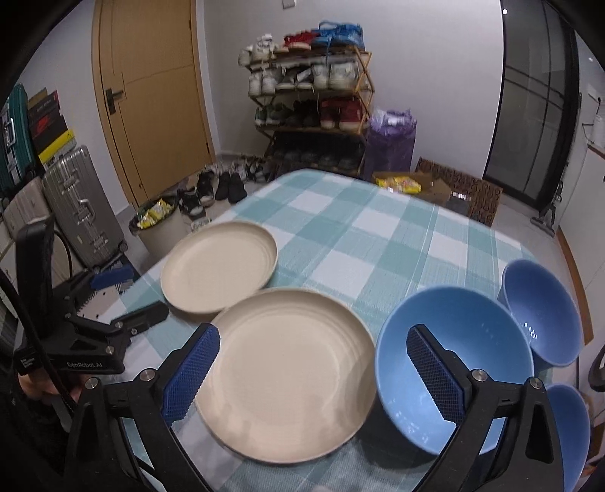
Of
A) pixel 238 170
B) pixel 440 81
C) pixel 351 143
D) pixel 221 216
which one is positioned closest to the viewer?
pixel 221 216

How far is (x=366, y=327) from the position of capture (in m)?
0.231

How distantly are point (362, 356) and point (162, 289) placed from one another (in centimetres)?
28.5

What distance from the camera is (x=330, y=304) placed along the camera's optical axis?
26.4 centimetres

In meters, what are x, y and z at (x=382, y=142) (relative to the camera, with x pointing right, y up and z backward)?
(0.285, 0.493, -0.841)

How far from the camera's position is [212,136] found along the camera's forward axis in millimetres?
1795

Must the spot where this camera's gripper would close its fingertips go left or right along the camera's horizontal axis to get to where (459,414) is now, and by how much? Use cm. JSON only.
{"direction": "right", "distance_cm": 4.9}

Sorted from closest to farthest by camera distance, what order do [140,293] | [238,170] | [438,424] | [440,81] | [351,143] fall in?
[438,424], [140,293], [440,81], [351,143], [238,170]

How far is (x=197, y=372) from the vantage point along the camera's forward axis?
0.083 metres

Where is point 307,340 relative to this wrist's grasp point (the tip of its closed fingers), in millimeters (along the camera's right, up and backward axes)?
(-8, -54, -127)

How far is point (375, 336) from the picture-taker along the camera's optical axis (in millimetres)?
267

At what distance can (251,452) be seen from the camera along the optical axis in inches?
6.11

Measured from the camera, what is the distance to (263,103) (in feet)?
4.057

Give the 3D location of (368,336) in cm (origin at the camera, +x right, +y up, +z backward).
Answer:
(5.7, -7.6, -22.5)

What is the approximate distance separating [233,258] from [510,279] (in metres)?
0.424

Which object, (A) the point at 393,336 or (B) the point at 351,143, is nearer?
(A) the point at 393,336

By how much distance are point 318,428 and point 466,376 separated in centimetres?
17.6

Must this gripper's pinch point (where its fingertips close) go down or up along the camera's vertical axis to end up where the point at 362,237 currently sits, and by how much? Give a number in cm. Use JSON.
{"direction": "up", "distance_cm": 7.8}

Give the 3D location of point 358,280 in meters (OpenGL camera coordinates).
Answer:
(0.065, -0.027, -0.332)

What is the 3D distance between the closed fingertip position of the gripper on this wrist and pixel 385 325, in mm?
82

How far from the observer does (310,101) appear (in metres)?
1.041

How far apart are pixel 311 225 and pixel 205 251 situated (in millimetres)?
198

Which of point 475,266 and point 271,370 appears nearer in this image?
point 271,370

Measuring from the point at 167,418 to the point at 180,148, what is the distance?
214.7cm

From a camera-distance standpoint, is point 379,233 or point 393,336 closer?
point 393,336

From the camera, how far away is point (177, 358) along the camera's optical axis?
0.074 m

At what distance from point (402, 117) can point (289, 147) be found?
69.5 cm
